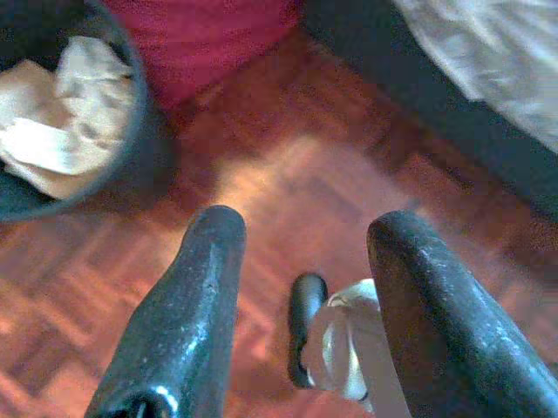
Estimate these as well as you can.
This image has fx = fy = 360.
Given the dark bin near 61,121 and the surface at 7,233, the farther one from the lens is the surface at 7,233.
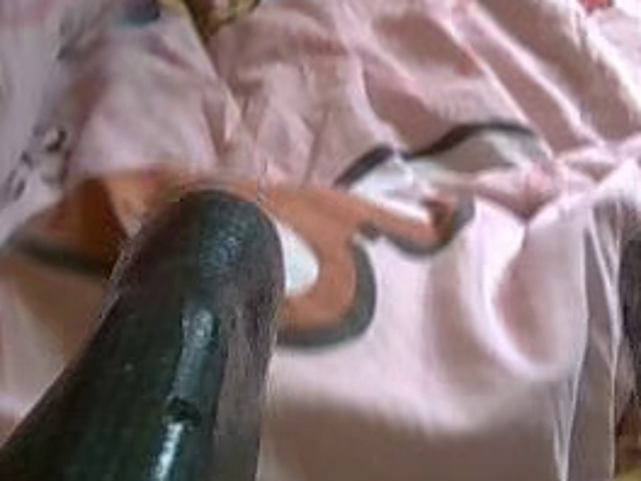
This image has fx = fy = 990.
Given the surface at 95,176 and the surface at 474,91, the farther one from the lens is the surface at 474,91.
